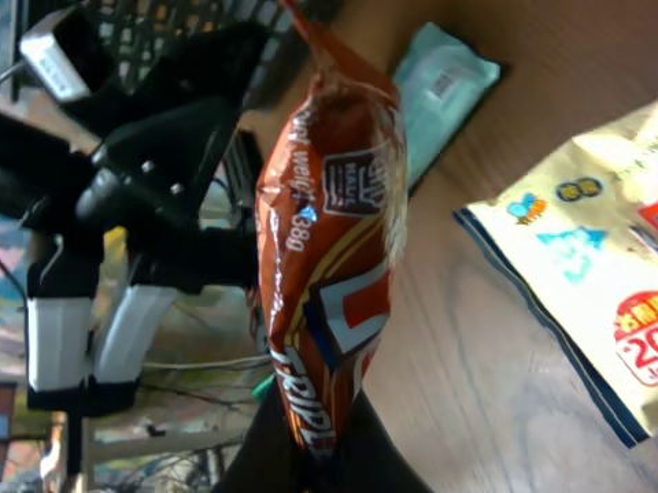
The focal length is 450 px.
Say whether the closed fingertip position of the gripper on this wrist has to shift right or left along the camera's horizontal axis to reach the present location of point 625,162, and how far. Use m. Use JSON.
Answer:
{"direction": "right", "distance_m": 0.137}

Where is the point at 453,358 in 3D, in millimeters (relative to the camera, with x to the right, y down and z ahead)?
(83, 75, 303)

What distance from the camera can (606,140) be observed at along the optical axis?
0.692 ft

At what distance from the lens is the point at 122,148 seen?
0.777ft

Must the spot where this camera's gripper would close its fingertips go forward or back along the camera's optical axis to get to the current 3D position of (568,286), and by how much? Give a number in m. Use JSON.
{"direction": "forward", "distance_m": 0.123}

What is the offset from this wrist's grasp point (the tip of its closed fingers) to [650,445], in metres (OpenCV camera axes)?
(0.154, 0.058, 0.118)

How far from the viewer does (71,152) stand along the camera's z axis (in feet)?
1.07

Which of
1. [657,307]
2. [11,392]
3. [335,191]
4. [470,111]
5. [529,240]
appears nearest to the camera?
[335,191]

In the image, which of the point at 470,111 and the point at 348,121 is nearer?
the point at 348,121

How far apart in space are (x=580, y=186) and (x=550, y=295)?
0.177ft

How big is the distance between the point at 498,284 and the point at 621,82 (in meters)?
0.13

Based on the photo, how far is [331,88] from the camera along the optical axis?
0.212 feet

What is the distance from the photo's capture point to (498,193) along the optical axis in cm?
28.9

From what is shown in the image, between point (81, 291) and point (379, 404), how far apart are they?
275mm

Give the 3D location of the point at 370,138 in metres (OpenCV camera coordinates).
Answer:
(0.006, -0.015, 0.064)

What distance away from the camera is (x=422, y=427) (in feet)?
1.04

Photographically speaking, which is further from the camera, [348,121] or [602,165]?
[602,165]

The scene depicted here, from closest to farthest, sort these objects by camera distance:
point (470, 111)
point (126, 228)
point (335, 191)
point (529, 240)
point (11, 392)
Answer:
point (335, 191) → point (529, 240) → point (470, 111) → point (126, 228) → point (11, 392)

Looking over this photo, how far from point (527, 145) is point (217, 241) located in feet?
0.96

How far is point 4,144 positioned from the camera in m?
0.28

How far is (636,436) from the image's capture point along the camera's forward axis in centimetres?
19.4

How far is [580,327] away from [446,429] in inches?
5.10

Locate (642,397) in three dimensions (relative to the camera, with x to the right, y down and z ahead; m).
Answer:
(0.128, 0.062, 0.188)

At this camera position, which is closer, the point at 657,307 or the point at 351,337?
the point at 351,337

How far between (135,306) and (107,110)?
219 millimetres

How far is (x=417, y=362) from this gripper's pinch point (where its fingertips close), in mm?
247

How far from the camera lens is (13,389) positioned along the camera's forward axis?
1184 millimetres
